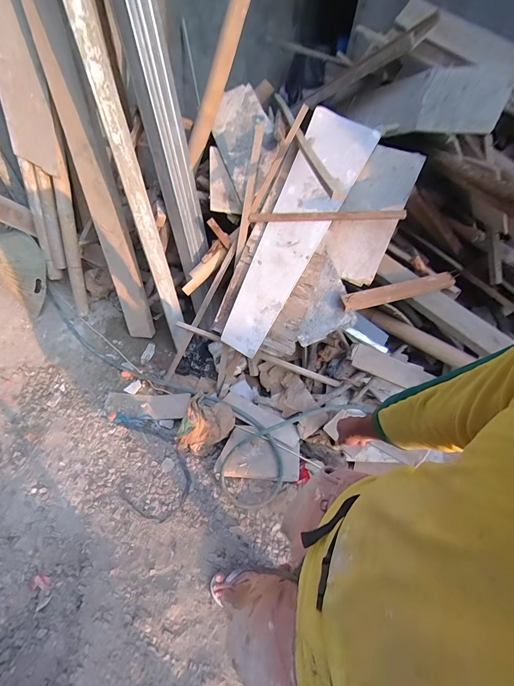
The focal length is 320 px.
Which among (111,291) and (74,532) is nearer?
(74,532)

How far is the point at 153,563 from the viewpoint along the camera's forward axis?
3.459ft

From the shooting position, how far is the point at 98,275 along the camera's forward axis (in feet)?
5.386

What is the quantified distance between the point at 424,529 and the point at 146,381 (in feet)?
4.406

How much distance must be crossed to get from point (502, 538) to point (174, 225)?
52.20 inches

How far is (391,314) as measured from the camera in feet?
4.075

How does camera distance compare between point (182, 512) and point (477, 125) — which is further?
point (182, 512)

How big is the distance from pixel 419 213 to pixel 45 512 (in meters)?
1.714

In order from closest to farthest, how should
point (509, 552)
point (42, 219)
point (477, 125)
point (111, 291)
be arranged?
point (509, 552), point (477, 125), point (42, 219), point (111, 291)

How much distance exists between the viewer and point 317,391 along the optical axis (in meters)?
1.321

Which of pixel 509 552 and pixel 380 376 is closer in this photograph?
pixel 509 552

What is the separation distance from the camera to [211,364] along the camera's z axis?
1.521 m

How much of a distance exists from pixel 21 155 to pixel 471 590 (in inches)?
66.41

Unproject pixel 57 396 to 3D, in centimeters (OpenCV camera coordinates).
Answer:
(-88.1, 23.7, 141.3)

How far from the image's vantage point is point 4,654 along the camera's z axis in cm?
87.5

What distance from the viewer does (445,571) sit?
0.224m

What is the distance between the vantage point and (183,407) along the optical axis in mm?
1368

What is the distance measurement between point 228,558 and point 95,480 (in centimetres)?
57.1

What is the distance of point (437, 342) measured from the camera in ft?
3.948

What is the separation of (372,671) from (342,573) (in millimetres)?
78

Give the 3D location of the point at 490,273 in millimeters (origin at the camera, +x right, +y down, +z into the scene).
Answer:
(888, -265, 1220)

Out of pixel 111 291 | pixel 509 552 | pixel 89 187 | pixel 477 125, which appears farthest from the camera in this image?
pixel 111 291

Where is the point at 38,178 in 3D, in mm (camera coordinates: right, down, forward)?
(-871, -654, 1275)
